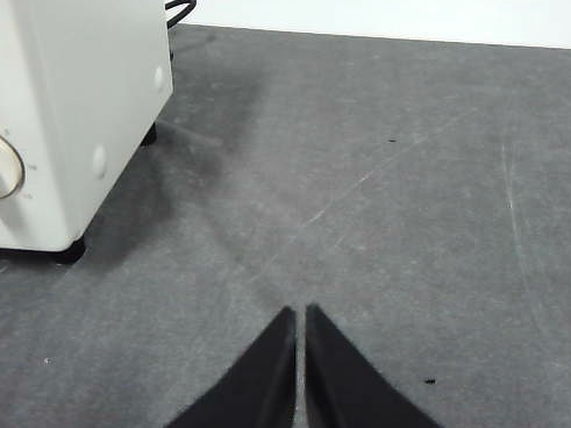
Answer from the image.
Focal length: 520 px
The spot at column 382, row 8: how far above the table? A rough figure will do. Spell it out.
thirty-seven millimetres

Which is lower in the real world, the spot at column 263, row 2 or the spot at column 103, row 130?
the spot at column 263, row 2

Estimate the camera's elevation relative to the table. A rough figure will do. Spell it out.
two hundred five millimetres

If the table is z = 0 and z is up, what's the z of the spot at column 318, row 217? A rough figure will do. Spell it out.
zero millimetres

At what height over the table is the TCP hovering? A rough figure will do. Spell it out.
one hundred eleven millimetres

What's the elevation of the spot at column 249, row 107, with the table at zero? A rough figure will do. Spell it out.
zero millimetres

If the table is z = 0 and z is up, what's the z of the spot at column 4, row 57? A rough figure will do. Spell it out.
one hundred twenty-seven millimetres

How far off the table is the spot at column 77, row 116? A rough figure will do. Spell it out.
eighty-eight millimetres

